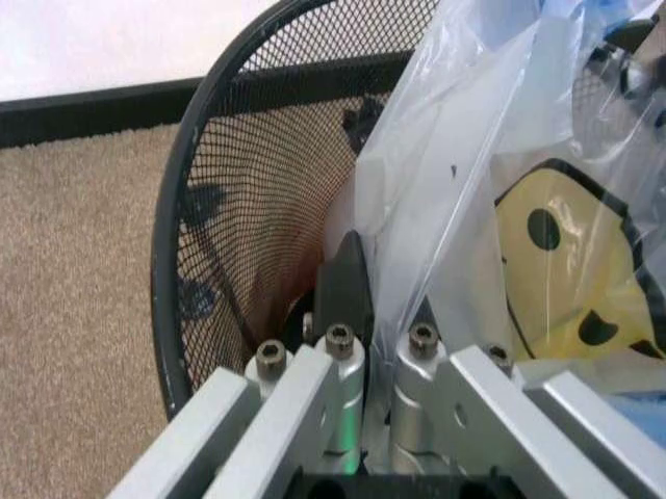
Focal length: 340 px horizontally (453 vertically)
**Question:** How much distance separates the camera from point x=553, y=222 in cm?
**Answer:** approx. 17.1 centimetres

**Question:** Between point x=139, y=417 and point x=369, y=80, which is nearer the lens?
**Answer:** point x=139, y=417

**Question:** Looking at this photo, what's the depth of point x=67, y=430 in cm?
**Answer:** approx. 32.1 centimetres

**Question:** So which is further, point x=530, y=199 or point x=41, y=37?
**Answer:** point x=41, y=37

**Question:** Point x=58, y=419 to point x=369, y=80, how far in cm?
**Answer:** approx. 46.8 centimetres

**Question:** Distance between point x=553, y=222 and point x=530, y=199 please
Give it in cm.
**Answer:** approx. 1.4 centimetres

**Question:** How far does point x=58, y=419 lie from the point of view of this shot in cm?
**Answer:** approx. 32.4 centimetres

